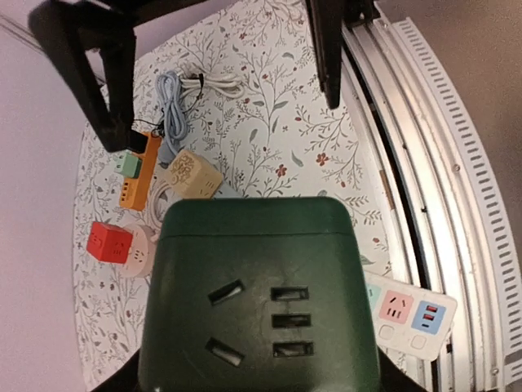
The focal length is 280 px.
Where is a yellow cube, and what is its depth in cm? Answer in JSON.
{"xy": [191, 175], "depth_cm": 37.1}
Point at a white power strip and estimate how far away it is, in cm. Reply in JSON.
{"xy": [412, 316], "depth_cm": 26.1}
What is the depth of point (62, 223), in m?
0.597
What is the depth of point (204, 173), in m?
0.378
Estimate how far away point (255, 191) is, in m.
0.422
